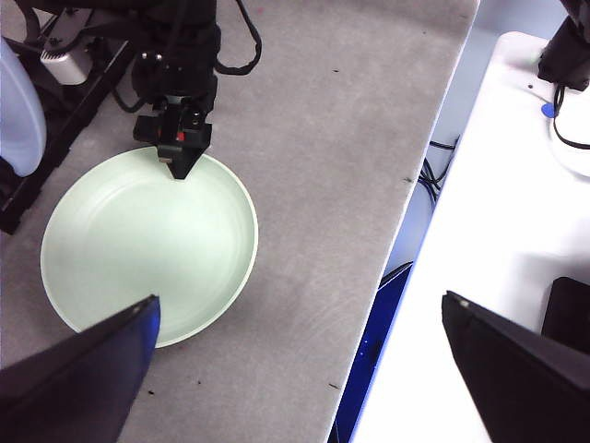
Prompt: Does the end effector need a leftward or rightward shift to align with the green plate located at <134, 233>?
Response: left

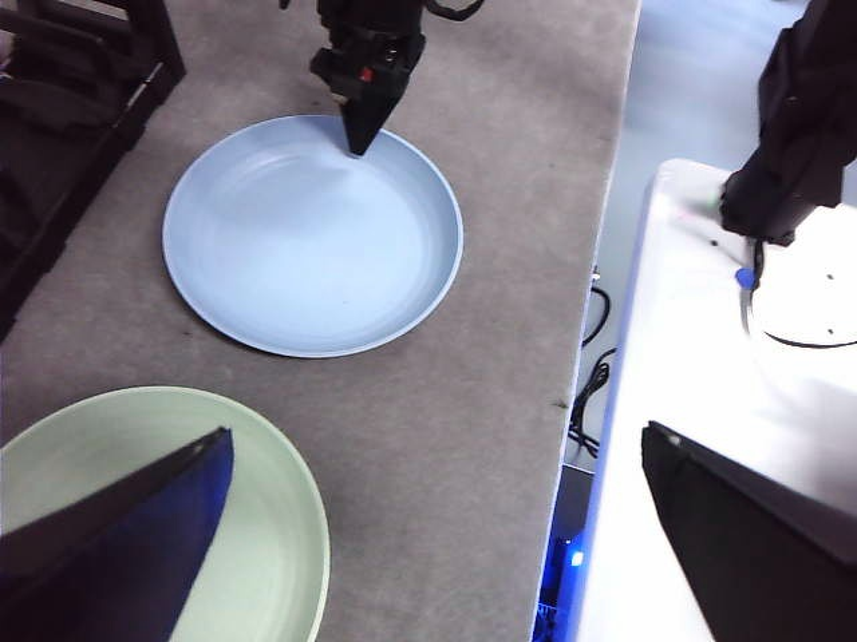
Prompt: Does the end effector need a leftward or rightward shift to align with the blue plate located at <308, 248>?
Response: left

